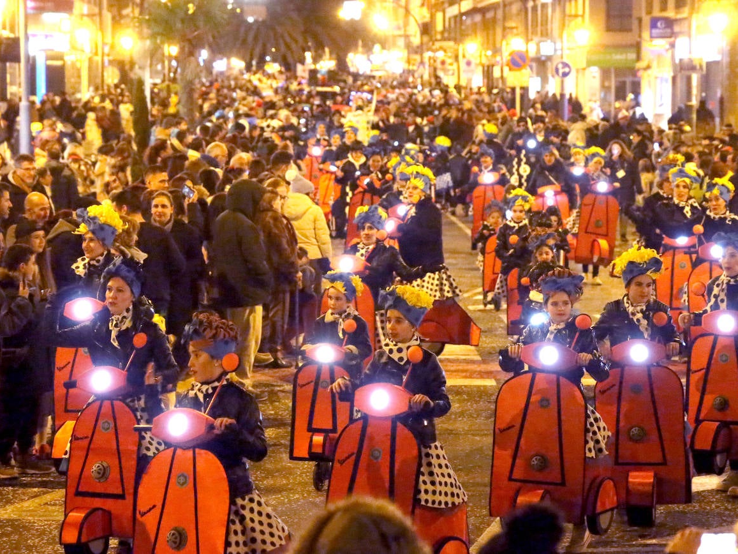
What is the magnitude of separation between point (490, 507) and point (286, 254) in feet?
20.0

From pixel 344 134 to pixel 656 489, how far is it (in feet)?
73.0

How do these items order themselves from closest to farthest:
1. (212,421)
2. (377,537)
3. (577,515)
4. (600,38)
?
1. (377,537)
2. (212,421)
3. (577,515)
4. (600,38)

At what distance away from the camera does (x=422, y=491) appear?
25.0 feet

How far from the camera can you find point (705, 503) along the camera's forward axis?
9.42 metres

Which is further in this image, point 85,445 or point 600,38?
point 600,38

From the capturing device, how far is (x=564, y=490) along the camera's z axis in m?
8.17

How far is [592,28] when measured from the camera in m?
61.5

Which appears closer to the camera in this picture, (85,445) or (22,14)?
(85,445)

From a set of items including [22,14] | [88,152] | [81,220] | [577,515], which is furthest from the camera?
[88,152]

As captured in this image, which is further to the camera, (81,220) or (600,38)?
(600,38)

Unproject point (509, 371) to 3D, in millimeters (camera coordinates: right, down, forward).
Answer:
(735, 493, 8450)

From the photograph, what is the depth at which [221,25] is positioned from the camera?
38.1 metres

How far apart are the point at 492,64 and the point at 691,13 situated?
96.0 ft

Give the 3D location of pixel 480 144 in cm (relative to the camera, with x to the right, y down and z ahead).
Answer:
(198, -234, 2855)

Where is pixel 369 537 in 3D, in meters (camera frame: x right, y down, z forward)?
(0.00, 0.54, 3.33)

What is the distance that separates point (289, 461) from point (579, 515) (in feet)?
9.86

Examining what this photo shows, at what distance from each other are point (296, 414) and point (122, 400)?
202cm

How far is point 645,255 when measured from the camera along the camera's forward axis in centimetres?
960

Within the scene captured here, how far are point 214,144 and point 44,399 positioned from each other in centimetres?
929

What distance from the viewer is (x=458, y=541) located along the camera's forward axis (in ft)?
24.6

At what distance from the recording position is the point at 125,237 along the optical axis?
10998mm

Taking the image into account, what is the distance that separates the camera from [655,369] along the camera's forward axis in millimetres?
8904
